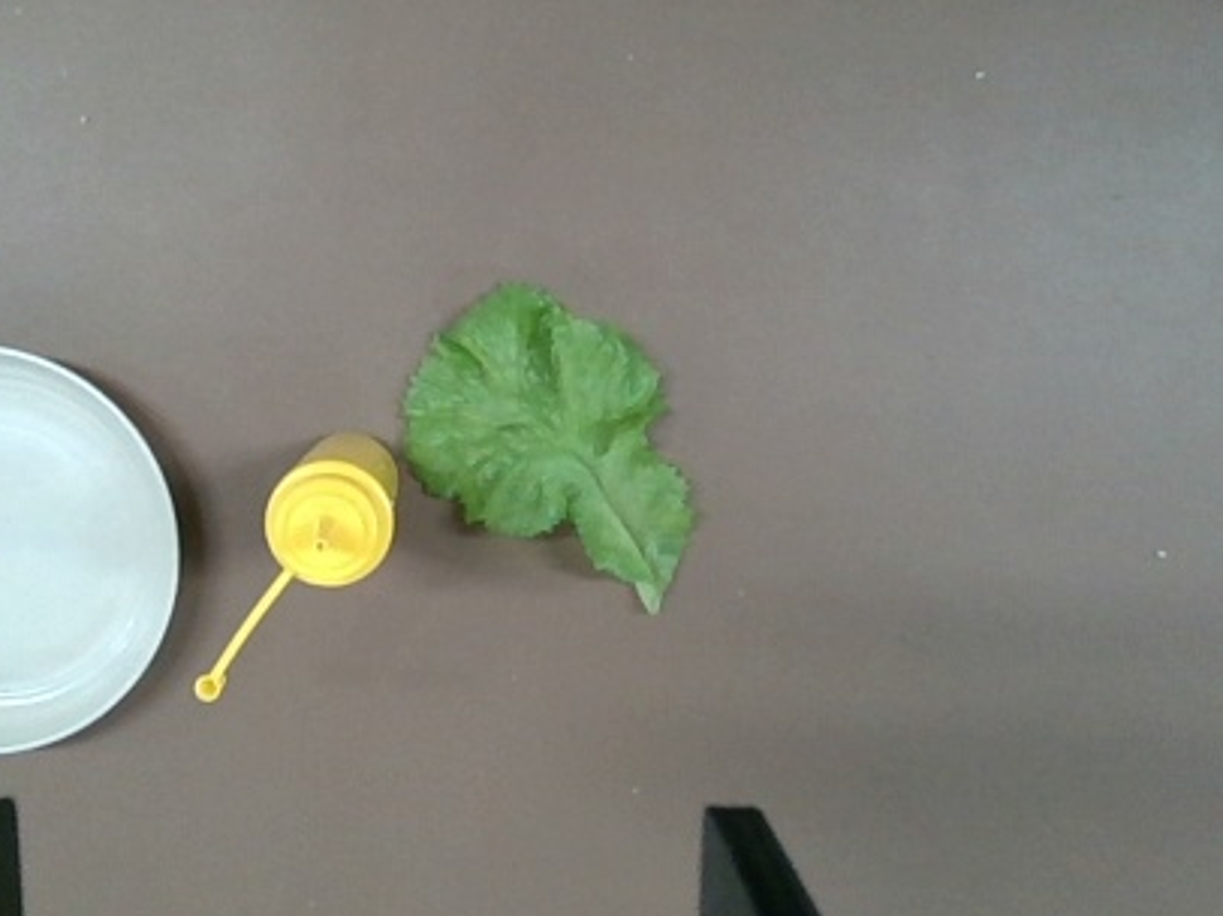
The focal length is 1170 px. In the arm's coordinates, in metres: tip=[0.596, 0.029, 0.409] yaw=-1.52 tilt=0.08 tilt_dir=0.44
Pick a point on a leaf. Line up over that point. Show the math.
Leaf: pixel (537, 402)
Where the gripper would land: (444, 499)
Error right in the image ≈ 0.045 m
Error up in the image ≈ 0.047 m
Image right, in the arm's axes = (cos(yaw), sin(yaw)) = (cos(-1.52), sin(-1.52)) = (0.051, -0.999)
Image up, in the arm's axes = (-sin(yaw), cos(yaw)) = (0.999, 0.051)
Move = error right × image right + error up × image up = 0.045 × (0.051, -0.999) + 0.047 × (0.999, 0.051) = (0.049, -0.043) m
Target = tip + move = (0.596, 0.029) + (0.049, -0.043) = (0.645, -0.014) m
Distance to move = √(0.049² + (-0.043)²) = 0.065 m
Already lined up (within 0.02 m)? 0.065 ≥ 0.02, so no
